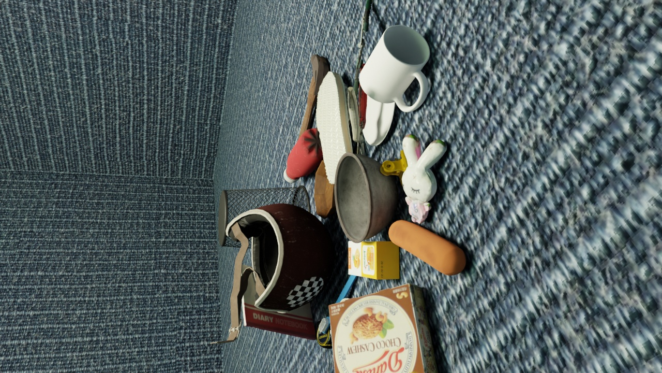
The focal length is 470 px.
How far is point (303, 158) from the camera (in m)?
1.115
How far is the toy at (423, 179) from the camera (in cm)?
65.8
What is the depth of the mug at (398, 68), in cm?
70.2
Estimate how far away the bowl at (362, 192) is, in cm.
76.8
